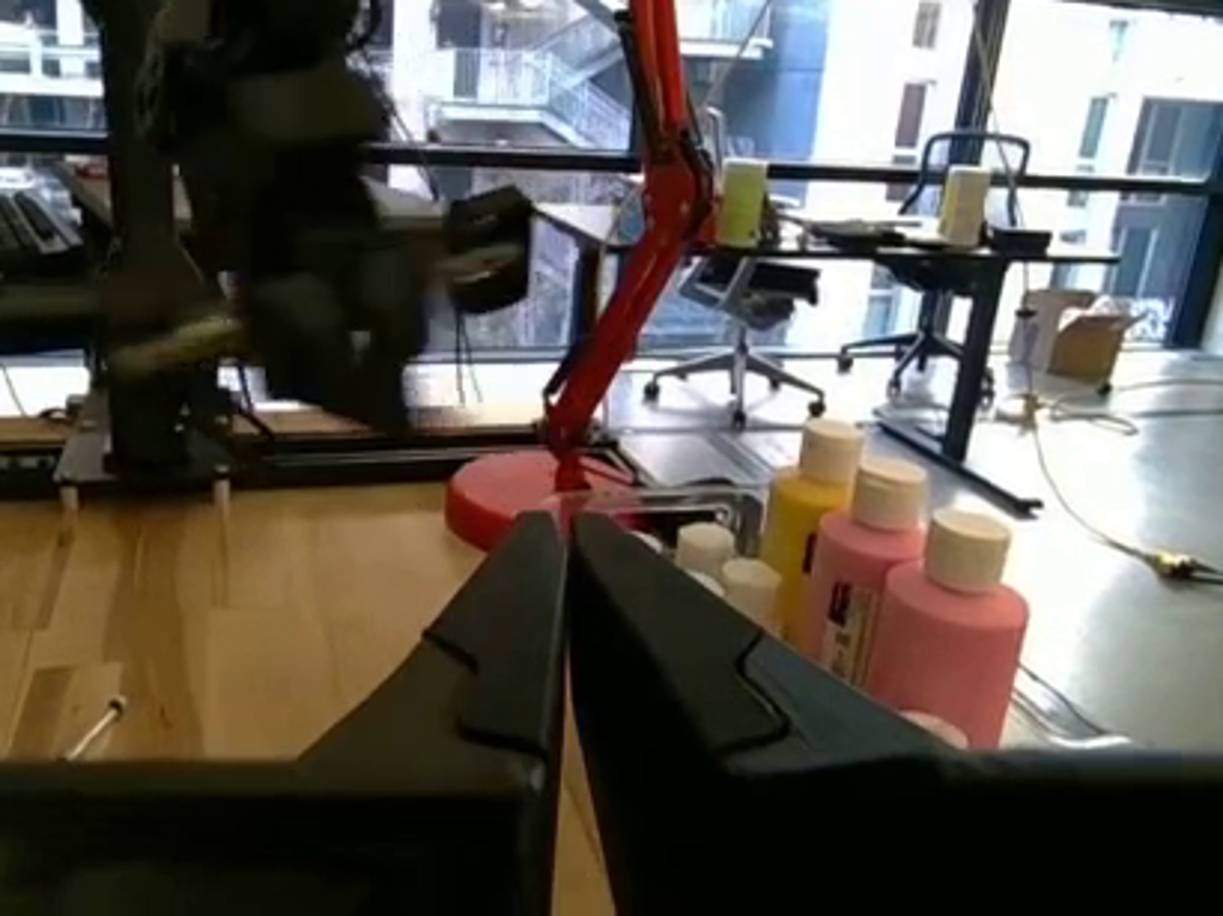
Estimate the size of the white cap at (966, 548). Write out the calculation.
Real span ≈ 2.6 cm
Edges: (958, 588), (974, 515)
Apparent span = sqrt((974 - 958)^2 + (588 - 515)^2) = 75 px
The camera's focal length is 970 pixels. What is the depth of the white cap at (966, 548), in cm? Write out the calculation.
Distance from the camera = focal length * real span / apparent span = 970 * 2.6 / 75 = 33.6 cm
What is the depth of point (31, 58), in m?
3.238
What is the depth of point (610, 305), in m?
0.608
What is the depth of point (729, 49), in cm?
361.3
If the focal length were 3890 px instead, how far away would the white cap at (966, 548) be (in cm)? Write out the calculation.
Distance from the camera = focal length * real span / apparent span = 3890 * 2.6 / 75 = 134.9 cm
